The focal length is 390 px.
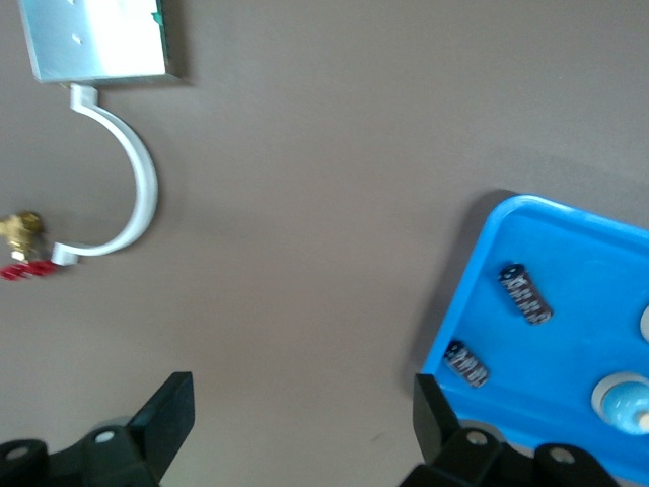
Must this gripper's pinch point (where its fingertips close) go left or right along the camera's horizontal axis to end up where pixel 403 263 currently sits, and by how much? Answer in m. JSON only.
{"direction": "right", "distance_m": 0.093}

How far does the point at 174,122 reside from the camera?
1.353 ft

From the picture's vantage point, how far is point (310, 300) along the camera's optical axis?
452mm

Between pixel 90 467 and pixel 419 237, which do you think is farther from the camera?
pixel 419 237

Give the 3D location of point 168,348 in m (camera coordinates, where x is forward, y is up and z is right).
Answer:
(0.483, -0.124, -0.196)

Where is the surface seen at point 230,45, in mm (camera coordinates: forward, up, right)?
(389, 202, -97)

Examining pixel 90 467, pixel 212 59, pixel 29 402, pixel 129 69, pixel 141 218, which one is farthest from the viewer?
pixel 29 402

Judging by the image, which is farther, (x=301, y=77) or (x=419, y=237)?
(x=419, y=237)

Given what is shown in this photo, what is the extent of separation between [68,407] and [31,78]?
1.335 feet

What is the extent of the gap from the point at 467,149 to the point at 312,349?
0.923 ft

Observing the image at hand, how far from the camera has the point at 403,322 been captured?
1.476 feet

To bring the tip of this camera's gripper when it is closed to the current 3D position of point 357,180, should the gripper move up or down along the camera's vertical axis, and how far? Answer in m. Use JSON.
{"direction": "up", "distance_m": 0.133}

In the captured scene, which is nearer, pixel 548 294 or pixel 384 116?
pixel 384 116

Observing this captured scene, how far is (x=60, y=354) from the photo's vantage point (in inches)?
19.63

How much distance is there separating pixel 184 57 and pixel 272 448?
47.4 centimetres

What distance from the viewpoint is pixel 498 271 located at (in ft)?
1.39

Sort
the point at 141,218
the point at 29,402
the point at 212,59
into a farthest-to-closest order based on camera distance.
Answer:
the point at 29,402, the point at 141,218, the point at 212,59

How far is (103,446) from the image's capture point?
0.333 feet

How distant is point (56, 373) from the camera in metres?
0.51

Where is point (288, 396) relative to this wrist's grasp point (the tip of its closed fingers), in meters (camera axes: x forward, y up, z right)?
(0.322, -0.122, -0.038)

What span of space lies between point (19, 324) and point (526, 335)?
24.22 inches

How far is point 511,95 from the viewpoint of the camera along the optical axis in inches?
14.97

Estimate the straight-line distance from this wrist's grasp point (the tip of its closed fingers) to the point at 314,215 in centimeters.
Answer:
27.9

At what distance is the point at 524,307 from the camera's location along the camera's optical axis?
0.40 metres

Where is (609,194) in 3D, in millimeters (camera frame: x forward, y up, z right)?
(396, 54, 287)

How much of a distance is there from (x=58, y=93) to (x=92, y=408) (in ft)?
1.28

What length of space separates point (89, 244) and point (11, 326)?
0.17 meters
